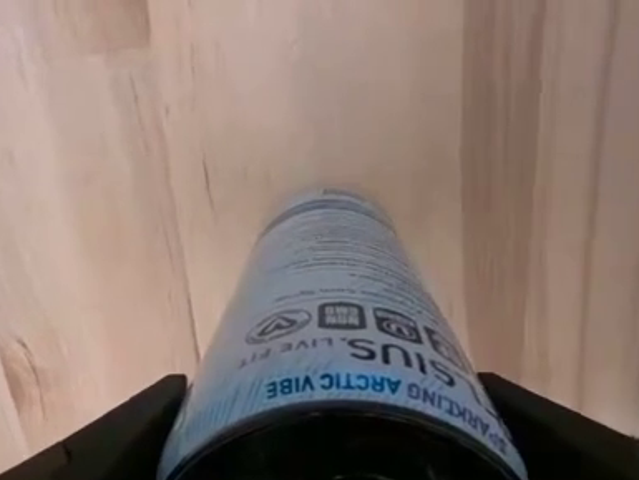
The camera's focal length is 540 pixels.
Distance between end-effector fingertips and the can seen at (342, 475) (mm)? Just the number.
41
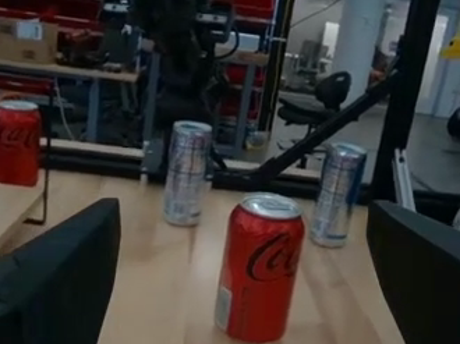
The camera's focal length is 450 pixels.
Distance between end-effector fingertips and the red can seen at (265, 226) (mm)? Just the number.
257
